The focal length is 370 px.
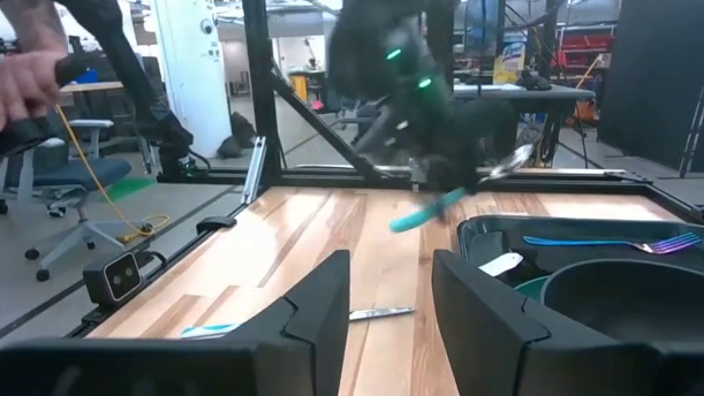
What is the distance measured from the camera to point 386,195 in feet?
2.419

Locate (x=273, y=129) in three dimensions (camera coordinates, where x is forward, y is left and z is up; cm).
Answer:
(78.5, 16.3, 14.3)

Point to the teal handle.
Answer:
(411, 219)

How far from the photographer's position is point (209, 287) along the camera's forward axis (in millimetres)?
443

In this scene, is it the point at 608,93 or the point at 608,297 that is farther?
the point at 608,93

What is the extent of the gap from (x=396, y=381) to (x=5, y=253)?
9.971 feet

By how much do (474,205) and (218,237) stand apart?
0.438 m

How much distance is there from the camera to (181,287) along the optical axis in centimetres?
44.4

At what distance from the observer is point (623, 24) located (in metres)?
4.064

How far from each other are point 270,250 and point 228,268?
67 millimetres

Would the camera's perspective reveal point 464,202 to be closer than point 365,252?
No

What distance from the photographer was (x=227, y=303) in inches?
16.16

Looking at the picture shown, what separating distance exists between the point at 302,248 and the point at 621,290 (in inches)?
14.74

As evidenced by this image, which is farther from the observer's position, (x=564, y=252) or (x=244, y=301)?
(x=564, y=252)

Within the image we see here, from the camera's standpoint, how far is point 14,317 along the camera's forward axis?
5.667ft

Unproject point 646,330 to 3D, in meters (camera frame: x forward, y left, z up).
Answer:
(0.283, -0.226, -0.102)

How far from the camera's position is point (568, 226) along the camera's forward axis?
1.773 feet

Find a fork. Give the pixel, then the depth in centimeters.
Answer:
(649, 246), 48.9 centimeters

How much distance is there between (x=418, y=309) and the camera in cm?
39.1
